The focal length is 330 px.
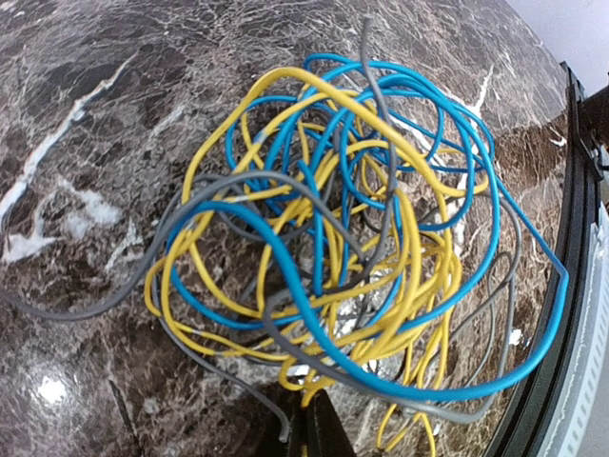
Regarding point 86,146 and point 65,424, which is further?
point 86,146

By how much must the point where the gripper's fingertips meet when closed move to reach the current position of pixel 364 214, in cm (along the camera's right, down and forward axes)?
(2.4, -6.0, 3.2)

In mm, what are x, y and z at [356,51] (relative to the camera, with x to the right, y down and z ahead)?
(32, -96, 157)

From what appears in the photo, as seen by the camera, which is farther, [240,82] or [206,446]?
[240,82]

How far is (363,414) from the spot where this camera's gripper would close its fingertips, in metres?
0.03

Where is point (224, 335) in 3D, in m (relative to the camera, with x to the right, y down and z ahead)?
(-0.022, 0.033, 0.096)

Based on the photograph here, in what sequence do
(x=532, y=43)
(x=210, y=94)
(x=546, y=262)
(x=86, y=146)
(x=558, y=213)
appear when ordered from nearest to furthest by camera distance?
1. (x=86, y=146)
2. (x=210, y=94)
3. (x=546, y=262)
4. (x=558, y=213)
5. (x=532, y=43)

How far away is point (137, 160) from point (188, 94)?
0.03 meters

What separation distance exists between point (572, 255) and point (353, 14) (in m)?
0.24

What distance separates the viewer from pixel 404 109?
0.16 meters

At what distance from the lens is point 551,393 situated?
14.6cm

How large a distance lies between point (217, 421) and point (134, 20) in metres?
0.17

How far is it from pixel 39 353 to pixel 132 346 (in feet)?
0.10

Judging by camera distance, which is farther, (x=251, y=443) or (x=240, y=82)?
(x=240, y=82)

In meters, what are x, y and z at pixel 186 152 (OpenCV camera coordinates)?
(-0.038, -0.027, 0.108)

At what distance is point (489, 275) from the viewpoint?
145mm

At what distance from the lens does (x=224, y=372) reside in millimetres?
91

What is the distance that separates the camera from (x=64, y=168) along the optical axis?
9.0 cm

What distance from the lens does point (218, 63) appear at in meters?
0.12

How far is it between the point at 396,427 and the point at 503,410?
7.4 cm

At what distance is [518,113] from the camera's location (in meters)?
0.22

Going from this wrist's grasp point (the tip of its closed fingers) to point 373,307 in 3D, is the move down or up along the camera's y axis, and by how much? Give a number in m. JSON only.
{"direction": "up", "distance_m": 0.025}

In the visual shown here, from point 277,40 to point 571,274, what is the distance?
0.834 ft

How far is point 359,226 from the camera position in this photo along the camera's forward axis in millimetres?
123

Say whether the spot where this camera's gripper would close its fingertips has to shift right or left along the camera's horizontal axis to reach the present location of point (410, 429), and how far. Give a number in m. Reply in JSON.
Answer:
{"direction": "right", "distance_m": 0.043}

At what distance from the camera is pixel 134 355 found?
3.31 inches

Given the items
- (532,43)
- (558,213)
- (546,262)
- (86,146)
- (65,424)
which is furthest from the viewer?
(532,43)
